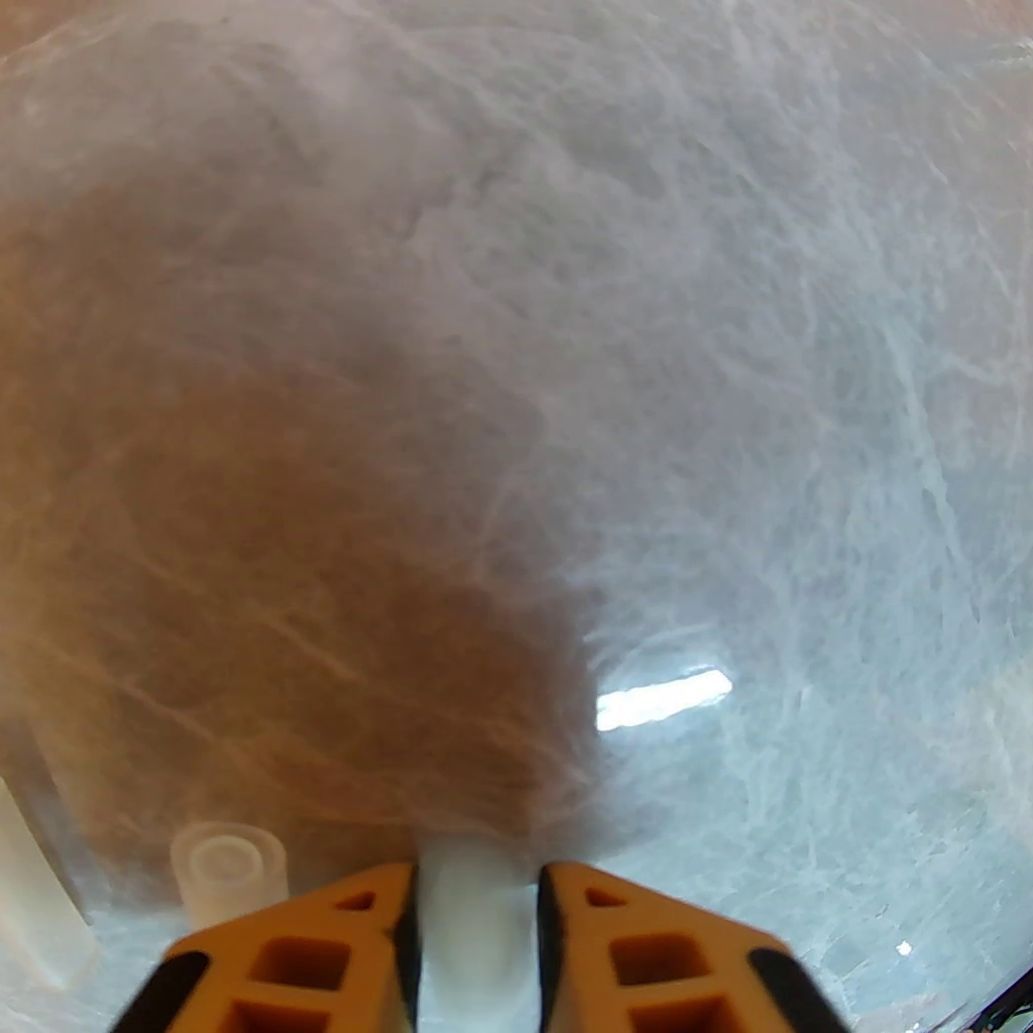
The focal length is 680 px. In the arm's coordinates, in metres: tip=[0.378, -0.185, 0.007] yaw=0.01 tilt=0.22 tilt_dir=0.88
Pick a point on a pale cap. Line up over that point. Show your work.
Pale cap: pixel (475, 932)
Where the gripper would land: (427, 856)
Gap right in the picture: about 0.008 m
Gap up in the picture: about -0.018 m
Picture right, in the arm's axes = (cos(yaw), sin(yaw)) = (cos(0.01), sin(0.01)) = (1.000, 0.010)
Picture up, in the arm's axes = (-sin(yaw), cos(yaw)) = (-0.010, 1.000)
Move = gap right * picture right + gap up * picture up = 0.008 * (1.000, 0.010) + (-0.018) * (-0.010, 1.000) = (0.008, -0.018) m
Goal = tip + move = (0.378, -0.185) + (0.008, -0.018) = (0.386, -0.203) m
Distance to move = sqrt(0.008^2 + (-0.018)^2) = 0.01970 m
Lined up before the move (within 0.02 m)? 0.01970 < 0.02, so yes
